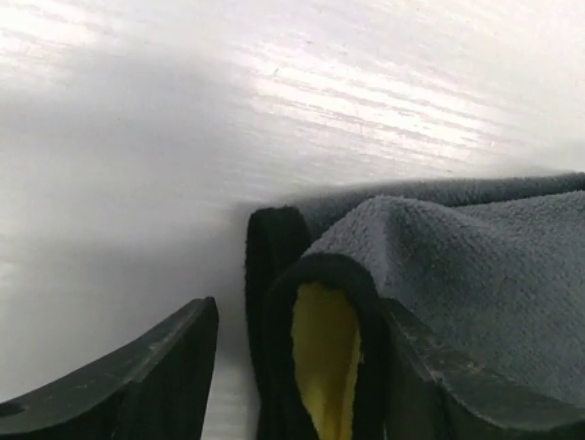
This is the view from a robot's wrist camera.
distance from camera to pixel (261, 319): 13.6 cm.
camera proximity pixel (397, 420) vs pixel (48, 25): Pixel (397, 420).
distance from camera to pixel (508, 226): 14.7 cm.
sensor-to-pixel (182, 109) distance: 13.8 cm.
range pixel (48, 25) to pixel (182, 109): 3.5 cm.
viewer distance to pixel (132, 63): 13.2 cm.
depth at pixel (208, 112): 14.0 cm.
